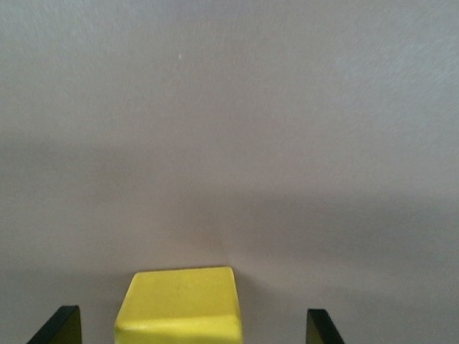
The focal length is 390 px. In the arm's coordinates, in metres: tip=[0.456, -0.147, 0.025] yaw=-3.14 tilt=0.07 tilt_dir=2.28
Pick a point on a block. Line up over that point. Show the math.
Block: at (181, 340)
Going straight down, the gripper lands at: (197, 318)
Offset right in the image ≈ -0.005 m
Offset up in the image ≈ 0.001 m
Image right, in the arm's axes = (cos(yaw), sin(yaw)) = (cos(-3.14), sin(-3.14)) = (-1.000, -0.002)
Image up, in the arm's axes = (-sin(yaw), cos(yaw)) = (0.002, -1.000)
Move = offset right × image right + offset up × image up = -0.005 × (-1.000, -0.002) + 0.001 × (0.002, -1.000) = (0.005, -0.001) m
New position = tip + move = (0.456, -0.147) + (0.005, -0.001) = (0.461, -0.148) m
Distance to move = √(0.005² + (-0.001)²) = 0.005 m
Lined up before moving (within 0.02 m)? 0.005 < 0.02, so yes
